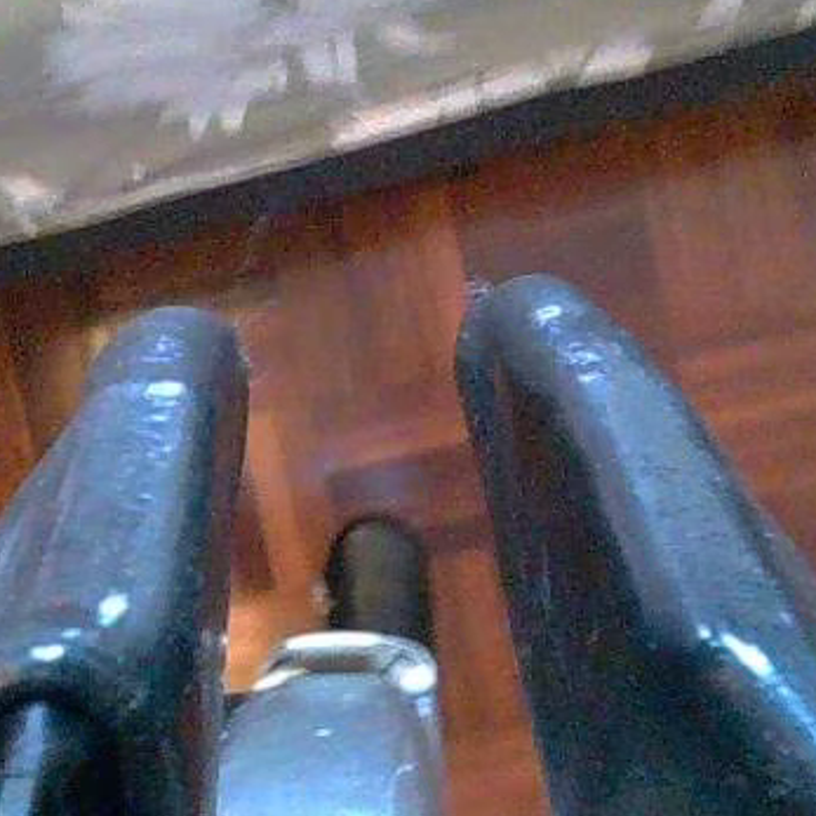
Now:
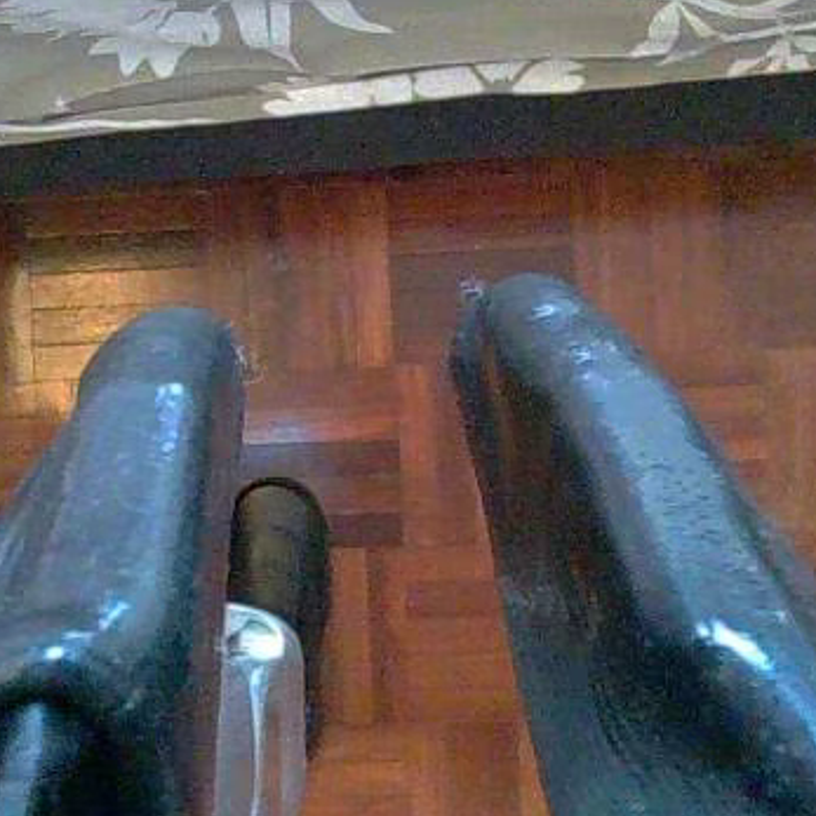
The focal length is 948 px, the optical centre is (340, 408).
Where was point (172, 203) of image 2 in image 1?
[239, 243]
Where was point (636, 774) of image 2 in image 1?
on the gripper
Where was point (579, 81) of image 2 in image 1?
[647, 54]
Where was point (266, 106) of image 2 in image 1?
[335, 138]
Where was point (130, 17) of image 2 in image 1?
[201, 81]
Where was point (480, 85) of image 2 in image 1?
[547, 75]
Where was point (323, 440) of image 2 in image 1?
[420, 450]
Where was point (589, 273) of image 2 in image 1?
[664, 237]
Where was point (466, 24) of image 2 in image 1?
[531, 23]
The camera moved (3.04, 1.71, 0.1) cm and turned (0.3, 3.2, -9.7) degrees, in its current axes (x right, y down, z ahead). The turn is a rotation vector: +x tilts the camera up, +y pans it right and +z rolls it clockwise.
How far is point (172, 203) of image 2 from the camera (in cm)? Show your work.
Same point in image 1: (239, 243)
Lens distortion: small
Without the rotation = (239, 243) rotated by (-0.3, -3.2, 9.7) degrees = (215, 228)
Shift in x = 215 - 172 = 43 px
Pixels from centre = 215 - 340 = -125 px
Depth = (focal length * move right - pixels from centre * move ahead) / shift = (948 * 3.04 - (-125) * 0.1) / 43 = (2881.92 - (-12.5)) / 43 = 2894.42 / 43 = 67.3 cm
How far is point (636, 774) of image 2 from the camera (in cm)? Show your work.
Same point in image 1: it moves with the camera, so can't triangulate
Depth by eye: about 6.2 cm
